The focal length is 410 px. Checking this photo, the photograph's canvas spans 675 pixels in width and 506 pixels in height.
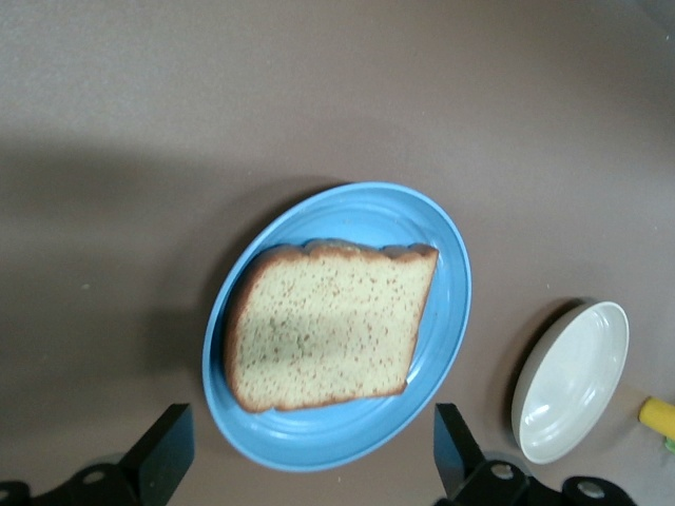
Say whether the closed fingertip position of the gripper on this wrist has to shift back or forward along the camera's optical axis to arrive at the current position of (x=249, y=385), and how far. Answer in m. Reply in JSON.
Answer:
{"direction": "forward", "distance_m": 0.079}

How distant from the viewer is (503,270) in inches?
14.66

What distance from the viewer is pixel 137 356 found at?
0.23 metres

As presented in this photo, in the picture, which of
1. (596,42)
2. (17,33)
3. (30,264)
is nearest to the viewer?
(17,33)

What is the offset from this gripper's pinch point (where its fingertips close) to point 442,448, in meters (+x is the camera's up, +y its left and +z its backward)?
(-0.001, -0.044, 0.029)

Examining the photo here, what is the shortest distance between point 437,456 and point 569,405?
0.45 metres

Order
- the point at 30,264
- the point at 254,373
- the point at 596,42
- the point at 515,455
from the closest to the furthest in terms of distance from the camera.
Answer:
the point at 30,264 < the point at 254,373 < the point at 596,42 < the point at 515,455

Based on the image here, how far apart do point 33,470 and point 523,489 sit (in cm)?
24.2

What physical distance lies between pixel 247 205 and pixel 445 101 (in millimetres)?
158

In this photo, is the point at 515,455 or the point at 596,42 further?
the point at 515,455

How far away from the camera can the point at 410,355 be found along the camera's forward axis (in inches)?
11.95

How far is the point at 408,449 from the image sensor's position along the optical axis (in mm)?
374

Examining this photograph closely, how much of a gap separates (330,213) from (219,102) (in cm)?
8.8

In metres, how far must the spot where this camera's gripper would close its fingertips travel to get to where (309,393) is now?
0.11

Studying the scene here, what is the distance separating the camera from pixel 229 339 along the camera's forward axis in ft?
0.76

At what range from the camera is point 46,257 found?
7.47 inches

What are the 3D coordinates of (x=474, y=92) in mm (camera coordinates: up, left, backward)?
(120, -97, -295)

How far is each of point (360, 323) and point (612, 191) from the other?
338mm

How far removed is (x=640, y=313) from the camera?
1.838 feet

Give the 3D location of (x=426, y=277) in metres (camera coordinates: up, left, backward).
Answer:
(-0.014, -0.060, -0.285)

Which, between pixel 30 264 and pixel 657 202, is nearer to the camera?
pixel 30 264

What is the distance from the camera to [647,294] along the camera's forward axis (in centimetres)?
55.4

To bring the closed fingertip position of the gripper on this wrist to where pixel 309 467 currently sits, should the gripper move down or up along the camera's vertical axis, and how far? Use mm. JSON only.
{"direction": "down", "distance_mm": 84}

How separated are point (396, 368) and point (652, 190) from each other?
40.4cm

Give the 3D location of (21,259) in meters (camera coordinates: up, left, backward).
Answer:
(-0.001, 0.146, -0.185)

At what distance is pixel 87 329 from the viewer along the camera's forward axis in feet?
0.68

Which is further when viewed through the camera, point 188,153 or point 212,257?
point 212,257
